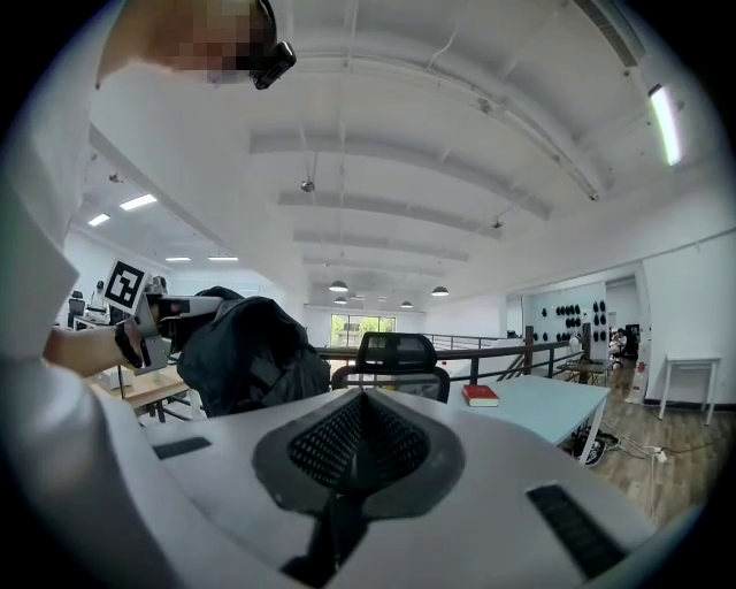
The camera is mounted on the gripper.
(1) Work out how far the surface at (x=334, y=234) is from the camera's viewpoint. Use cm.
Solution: I'd estimate 476.8 cm.
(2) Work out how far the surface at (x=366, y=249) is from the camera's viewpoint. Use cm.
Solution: I'd estimate 526.7 cm.
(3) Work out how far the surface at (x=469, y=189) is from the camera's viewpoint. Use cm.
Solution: I'd estimate 262.3 cm.
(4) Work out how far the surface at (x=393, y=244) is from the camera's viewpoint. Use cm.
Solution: I'd estimate 499.1 cm.
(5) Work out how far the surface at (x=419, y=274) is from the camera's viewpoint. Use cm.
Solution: I'd estimate 628.4 cm.
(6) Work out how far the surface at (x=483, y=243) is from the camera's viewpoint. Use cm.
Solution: I'd estimate 433.0 cm.
